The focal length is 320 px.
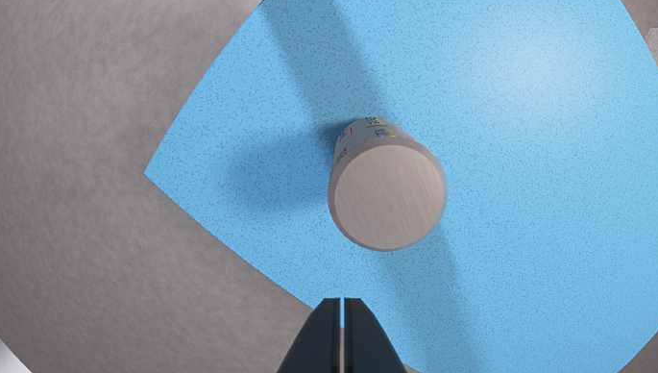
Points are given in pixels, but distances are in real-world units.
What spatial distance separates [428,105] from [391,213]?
0.464ft

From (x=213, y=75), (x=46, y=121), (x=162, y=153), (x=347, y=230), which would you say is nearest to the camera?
(x=347, y=230)

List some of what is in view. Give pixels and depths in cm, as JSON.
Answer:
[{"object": "can", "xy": [384, 186], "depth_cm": 16.2}]

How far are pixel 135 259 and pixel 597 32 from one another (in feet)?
6.14

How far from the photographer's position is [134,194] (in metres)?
1.34

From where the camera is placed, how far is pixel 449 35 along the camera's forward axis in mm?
245

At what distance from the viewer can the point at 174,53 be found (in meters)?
1.14

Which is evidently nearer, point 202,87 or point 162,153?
point 202,87

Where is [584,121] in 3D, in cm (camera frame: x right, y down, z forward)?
(27.0, -6.6, 25.6)

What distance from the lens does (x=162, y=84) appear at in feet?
3.86

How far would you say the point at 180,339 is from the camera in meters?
1.60

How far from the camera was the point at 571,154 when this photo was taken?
0.879 feet

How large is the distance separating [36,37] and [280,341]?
7.164 ft

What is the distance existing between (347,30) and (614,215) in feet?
1.26

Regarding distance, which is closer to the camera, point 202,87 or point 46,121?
point 202,87

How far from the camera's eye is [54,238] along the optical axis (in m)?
1.47

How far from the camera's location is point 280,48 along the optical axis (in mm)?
257

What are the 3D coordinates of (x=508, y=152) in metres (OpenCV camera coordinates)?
(0.173, -0.032, 0.272)
